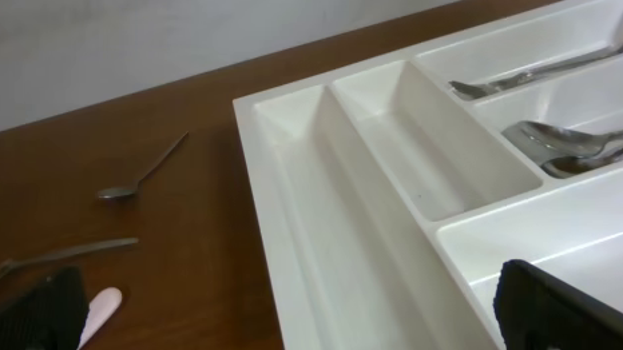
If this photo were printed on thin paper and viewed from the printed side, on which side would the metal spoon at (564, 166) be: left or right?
right
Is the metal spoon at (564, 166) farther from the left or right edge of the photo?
left
